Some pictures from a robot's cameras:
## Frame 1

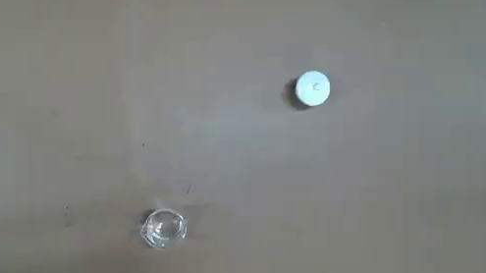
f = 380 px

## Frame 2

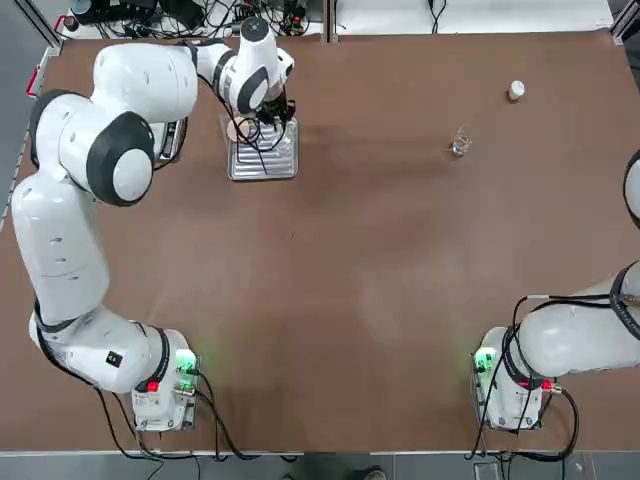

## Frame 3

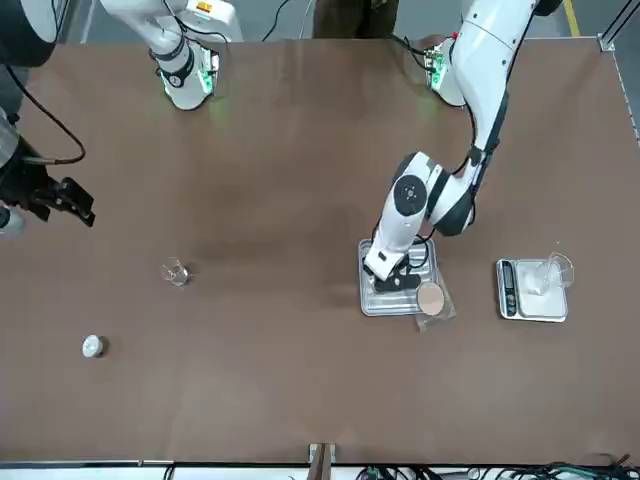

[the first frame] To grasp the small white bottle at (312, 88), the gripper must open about 5.4 cm.
